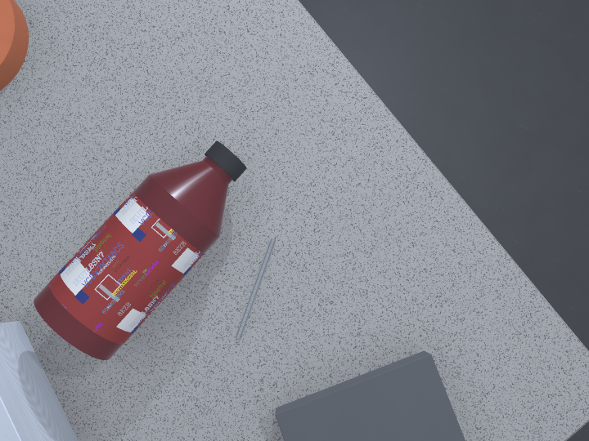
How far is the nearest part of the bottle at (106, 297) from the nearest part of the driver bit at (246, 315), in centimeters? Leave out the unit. 4
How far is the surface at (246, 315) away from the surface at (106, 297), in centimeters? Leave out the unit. 11
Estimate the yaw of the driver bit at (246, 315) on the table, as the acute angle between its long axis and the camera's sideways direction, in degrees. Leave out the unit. 71
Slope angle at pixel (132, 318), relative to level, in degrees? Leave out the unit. 62
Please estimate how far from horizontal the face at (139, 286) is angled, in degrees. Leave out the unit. 37
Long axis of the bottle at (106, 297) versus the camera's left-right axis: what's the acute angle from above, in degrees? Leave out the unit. 49
